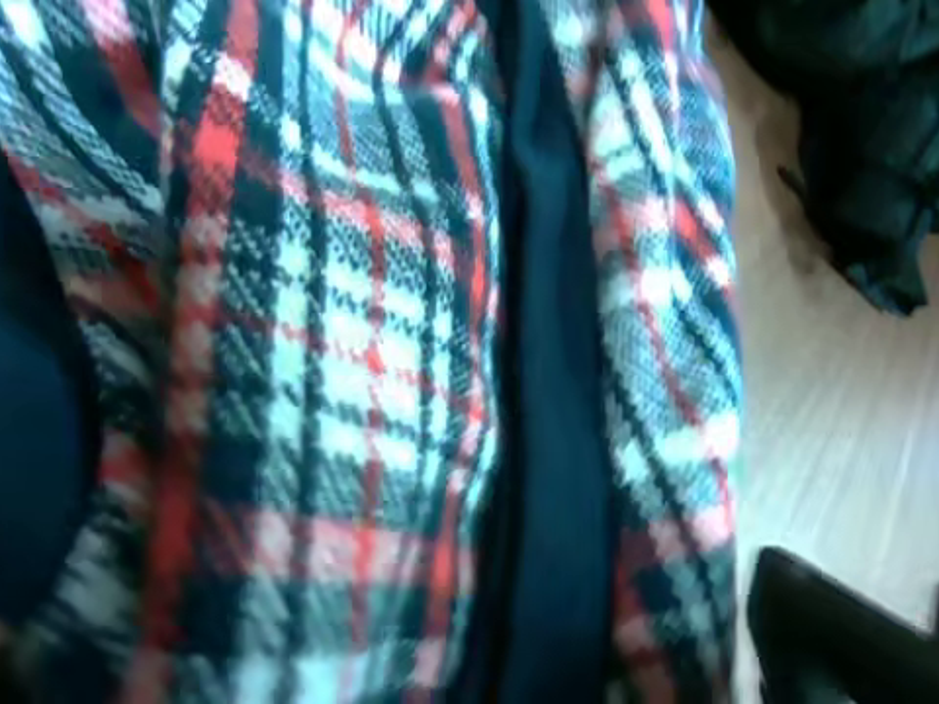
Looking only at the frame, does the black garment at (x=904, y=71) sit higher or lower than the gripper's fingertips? The black garment at (x=904, y=71) is higher in the frame.
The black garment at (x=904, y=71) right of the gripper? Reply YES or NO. YES
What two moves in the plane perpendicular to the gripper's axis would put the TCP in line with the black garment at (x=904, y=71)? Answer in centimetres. You'd move 23.4 cm to the right and 6.0 cm up.
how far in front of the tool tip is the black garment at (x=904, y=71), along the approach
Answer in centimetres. 30.7 cm along the approach axis.
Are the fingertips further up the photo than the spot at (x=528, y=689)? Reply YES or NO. YES.
